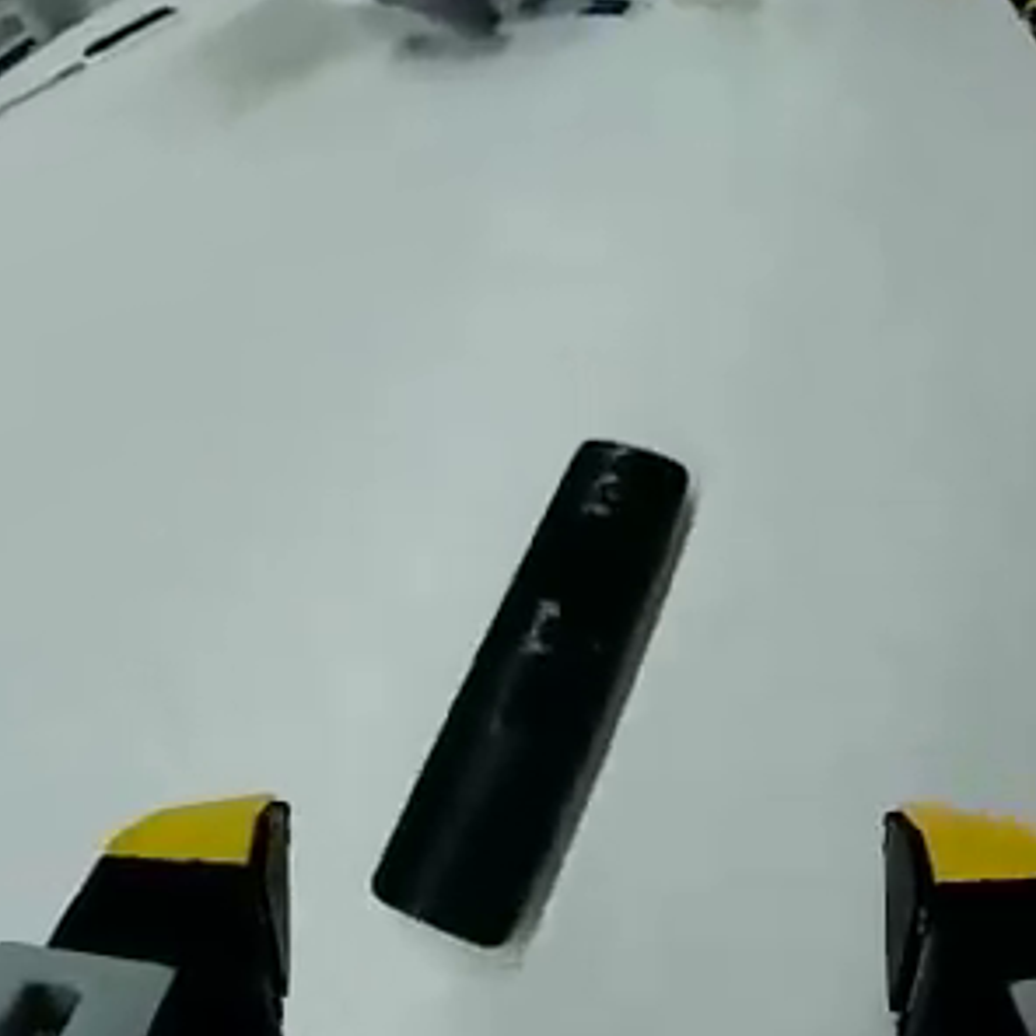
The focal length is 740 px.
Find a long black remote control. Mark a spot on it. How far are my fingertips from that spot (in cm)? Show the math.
Where the fingertips would meet: pixel (583, 721), depth ≈ 12.4 cm
Long black remote control: pixel (470, 852), depth ≈ 16.4 cm
Forward = object depth - fingertip depth = 16.4 - 12.4 = 4.0 cm
Right of the fingertips ≈ -2.9 cm
Down from the fingertips ≈ 5.4 cm
Straight-line distance = √(forward² + right² + down²) = √(4.0² + (-2.9)² + 5.4²) = 7.3 cm
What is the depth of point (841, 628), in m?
0.21
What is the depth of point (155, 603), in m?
0.22
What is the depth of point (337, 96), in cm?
44.2
